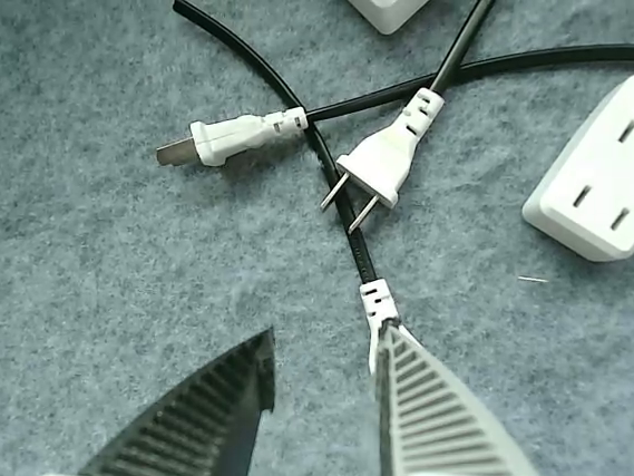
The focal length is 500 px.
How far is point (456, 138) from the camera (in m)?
0.171
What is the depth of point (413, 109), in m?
0.167
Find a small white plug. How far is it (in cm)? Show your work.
Position in the image: (215, 142)
Endpoints: (157, 150), (301, 130)
Size in the image = √((301 − 157)² + (150 − 130)²) = 145 px
Actual size ≈ 5.0 cm
Distance from the camera = focal length × actual size ÷ size in the image = 500 × 5.0 ÷ 145 = 17.2 cm
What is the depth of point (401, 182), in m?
0.166
